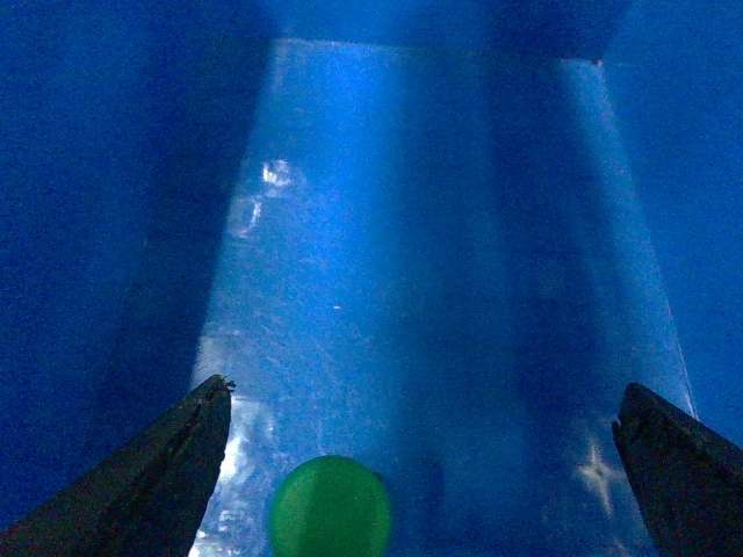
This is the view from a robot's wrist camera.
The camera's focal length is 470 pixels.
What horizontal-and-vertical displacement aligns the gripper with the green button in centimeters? left: 2.4 / down: 5.5
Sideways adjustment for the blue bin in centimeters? right: 2.7
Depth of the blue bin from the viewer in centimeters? 29.7
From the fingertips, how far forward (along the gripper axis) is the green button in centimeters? 1.0
